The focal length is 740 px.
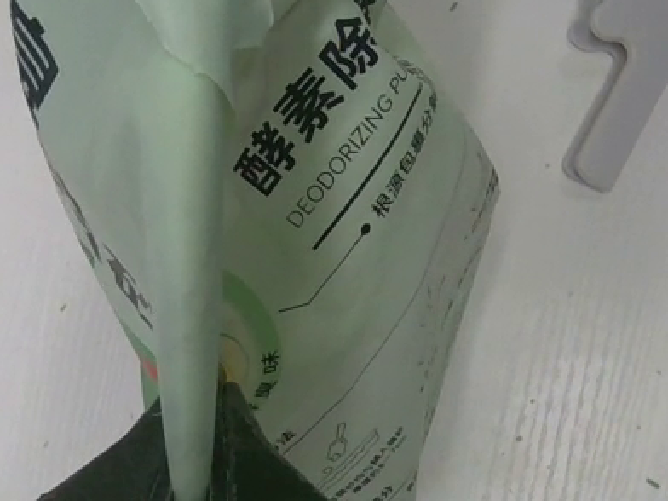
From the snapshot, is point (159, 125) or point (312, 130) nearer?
point (159, 125)

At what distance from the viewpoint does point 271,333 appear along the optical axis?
6.12 inches

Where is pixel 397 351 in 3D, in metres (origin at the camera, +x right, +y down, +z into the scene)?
(0.015, 0.026, 0.187)

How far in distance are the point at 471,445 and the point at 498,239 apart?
9.0cm

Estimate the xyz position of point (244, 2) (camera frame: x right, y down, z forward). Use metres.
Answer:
(-0.013, -0.035, 0.108)

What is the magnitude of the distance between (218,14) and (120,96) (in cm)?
2.4

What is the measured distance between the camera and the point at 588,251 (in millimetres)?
331

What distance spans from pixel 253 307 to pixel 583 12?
25.7 cm

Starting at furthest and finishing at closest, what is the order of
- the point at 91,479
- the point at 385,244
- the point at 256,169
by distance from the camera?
1. the point at 385,244
2. the point at 256,169
3. the point at 91,479

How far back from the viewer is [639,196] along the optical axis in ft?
1.091

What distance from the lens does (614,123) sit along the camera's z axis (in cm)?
33.2

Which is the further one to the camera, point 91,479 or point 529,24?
point 529,24

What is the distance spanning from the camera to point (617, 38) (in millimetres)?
329

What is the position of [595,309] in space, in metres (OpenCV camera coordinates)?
(0.109, 0.025, 0.327)

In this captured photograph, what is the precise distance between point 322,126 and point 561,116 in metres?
0.215

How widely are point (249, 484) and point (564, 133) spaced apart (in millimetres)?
284

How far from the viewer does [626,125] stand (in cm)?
33.2

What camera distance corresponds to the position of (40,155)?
35.4 cm

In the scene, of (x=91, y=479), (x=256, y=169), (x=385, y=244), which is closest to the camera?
(x=91, y=479)

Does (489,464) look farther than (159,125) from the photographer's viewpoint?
Yes

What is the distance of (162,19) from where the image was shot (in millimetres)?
103

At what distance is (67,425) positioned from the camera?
0.334m

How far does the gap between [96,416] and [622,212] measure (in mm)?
251
